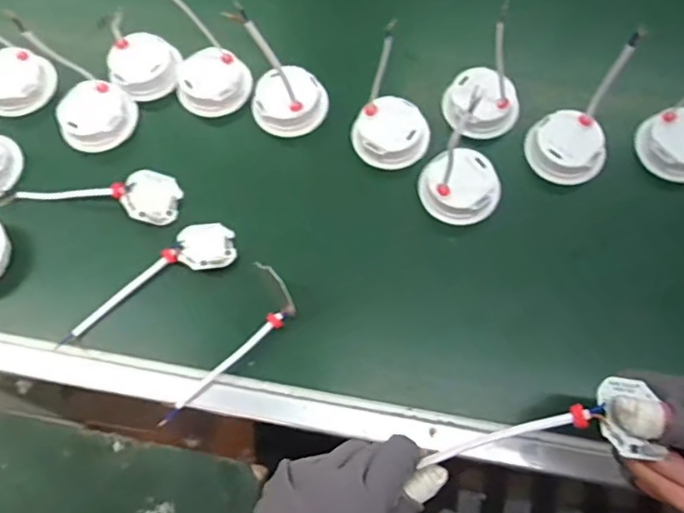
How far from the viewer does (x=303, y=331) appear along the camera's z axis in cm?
57.4

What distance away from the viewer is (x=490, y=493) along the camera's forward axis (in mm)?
607

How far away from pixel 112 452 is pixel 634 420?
407mm

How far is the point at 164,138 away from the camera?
23.22 inches

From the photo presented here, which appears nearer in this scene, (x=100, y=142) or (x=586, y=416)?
(x=586, y=416)

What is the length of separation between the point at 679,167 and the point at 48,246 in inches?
22.84

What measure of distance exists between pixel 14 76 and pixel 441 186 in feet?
1.42

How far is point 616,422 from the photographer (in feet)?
1.08

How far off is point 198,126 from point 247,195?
0.09 metres

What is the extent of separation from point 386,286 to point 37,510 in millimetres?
345

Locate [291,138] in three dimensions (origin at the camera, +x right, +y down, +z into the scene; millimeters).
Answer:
(-49, -115, 569)

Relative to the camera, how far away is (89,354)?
1.649ft

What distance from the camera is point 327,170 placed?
55.7 cm

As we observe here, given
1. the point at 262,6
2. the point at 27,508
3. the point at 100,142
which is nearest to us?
the point at 27,508

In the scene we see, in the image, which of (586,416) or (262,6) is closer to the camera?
(586,416)

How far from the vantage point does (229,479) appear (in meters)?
0.48

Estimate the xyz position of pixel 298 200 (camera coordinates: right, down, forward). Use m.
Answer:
(-0.042, -0.055, 0.569)

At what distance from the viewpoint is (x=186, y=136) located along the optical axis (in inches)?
23.18

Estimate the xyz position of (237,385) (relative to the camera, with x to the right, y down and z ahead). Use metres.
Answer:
(-0.085, 0.105, 0.480)

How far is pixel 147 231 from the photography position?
54.8 cm

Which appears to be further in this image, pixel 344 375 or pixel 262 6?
pixel 262 6

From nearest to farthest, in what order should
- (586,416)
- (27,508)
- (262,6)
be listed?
(586,416), (27,508), (262,6)

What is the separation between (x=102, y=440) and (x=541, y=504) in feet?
1.42
